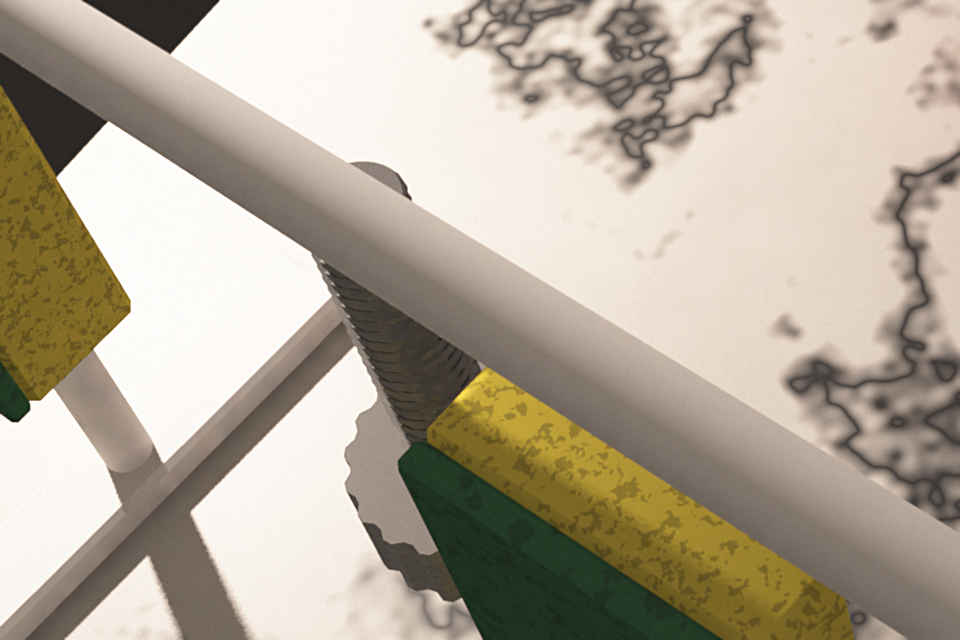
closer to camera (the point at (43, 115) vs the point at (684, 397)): The point at (684, 397).
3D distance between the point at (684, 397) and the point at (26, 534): 37.7 cm.
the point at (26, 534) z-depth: 65.1 cm.
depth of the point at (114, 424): 63.9 cm.
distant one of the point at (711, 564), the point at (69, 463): The point at (69, 463).
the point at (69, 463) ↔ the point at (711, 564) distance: 37.1 cm.
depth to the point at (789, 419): 62.8 cm.
